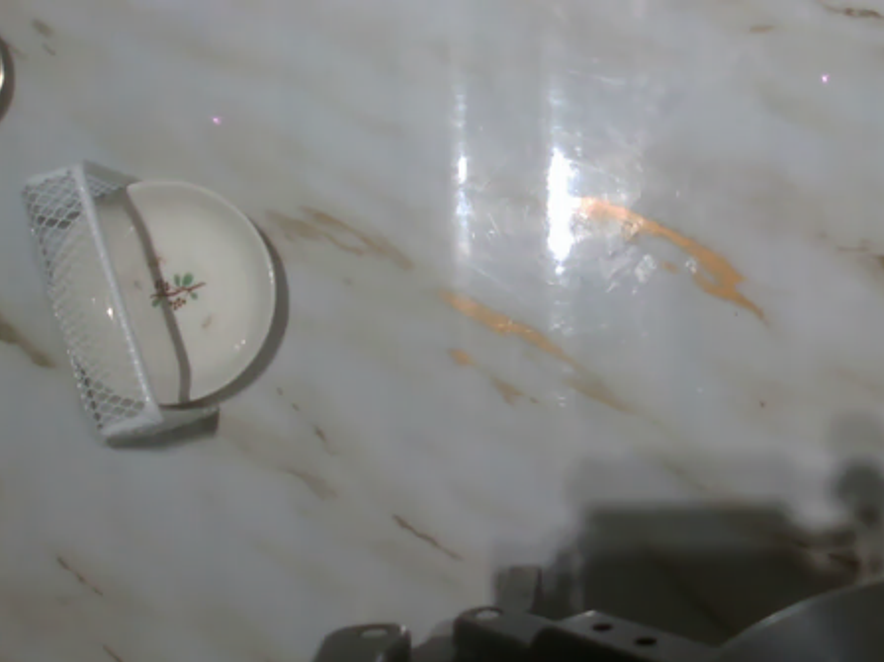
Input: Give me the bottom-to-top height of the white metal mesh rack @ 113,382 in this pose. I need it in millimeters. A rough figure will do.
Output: 63 millimetres.
